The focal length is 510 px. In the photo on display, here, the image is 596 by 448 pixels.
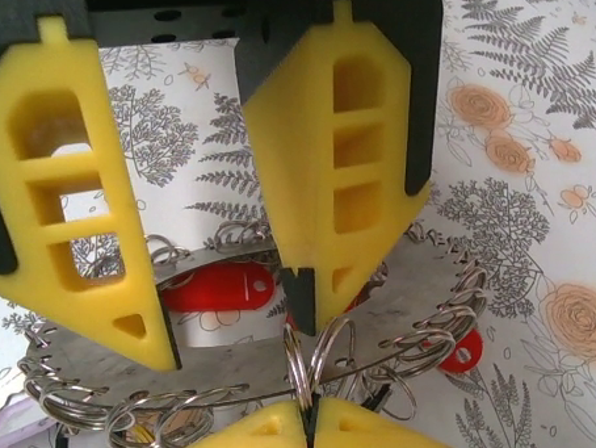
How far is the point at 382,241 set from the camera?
0.347 ft

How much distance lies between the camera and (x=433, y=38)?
0.312 ft

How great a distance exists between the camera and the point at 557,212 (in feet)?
0.91

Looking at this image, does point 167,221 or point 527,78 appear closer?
point 167,221

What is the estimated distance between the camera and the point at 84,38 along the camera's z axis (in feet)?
0.25

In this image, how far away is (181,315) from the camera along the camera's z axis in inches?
8.34

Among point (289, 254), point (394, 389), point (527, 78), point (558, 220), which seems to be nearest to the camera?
point (289, 254)

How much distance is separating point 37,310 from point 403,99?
7.5 cm

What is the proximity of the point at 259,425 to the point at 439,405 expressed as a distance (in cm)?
14.4

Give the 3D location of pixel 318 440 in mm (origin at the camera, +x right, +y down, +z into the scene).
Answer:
(3, 32, 74)

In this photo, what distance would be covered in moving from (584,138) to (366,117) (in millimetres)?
278

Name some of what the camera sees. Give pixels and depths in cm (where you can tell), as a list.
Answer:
- keyring (206,380)
- desk (561,114): 32.7 cm
- small ring (296,360)

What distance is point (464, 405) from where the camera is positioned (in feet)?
0.67

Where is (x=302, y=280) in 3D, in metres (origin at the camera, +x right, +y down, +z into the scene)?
(0.001, 0.012, 0.110)

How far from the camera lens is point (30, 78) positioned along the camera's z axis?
7.4 cm

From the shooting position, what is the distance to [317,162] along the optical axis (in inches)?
3.72

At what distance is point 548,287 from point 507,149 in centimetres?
9.3

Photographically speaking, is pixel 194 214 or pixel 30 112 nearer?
pixel 30 112
